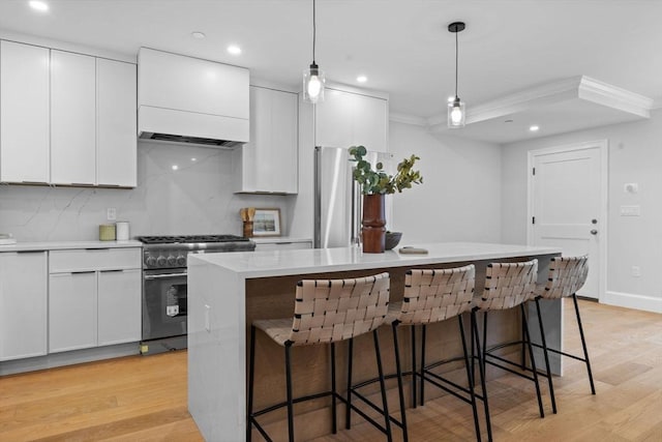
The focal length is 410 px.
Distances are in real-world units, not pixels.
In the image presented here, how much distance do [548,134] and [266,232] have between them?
4.26 metres

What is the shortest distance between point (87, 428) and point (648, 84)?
5675 mm

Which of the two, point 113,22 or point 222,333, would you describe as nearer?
point 222,333

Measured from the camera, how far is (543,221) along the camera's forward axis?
611cm

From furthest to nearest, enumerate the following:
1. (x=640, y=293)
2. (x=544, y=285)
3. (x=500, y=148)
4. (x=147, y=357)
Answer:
(x=500, y=148) → (x=640, y=293) → (x=147, y=357) → (x=544, y=285)

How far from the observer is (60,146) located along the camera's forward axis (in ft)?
10.8

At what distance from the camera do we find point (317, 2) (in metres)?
2.73

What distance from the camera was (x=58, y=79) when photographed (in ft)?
10.8

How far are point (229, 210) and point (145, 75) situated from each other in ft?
4.96

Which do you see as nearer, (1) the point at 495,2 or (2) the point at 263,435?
(2) the point at 263,435

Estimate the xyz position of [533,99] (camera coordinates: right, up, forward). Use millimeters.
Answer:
(2228, 1333, 4527)

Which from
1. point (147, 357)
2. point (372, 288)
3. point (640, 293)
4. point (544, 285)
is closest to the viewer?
point (372, 288)

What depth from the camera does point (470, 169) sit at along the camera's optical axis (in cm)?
633

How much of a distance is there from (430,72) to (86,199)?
3.43m

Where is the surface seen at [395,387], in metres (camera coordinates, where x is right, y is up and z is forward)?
(0.38, -0.98, 2.42)

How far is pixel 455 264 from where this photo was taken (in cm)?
267

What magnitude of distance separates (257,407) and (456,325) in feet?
4.63

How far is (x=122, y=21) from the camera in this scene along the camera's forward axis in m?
2.98

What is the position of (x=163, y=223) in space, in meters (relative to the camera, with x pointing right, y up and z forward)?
(-1.63, -0.02, 4.01)

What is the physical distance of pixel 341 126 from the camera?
439 centimetres

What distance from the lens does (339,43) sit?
338cm

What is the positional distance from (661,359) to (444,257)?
2455 mm

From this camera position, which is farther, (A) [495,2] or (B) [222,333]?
(A) [495,2]
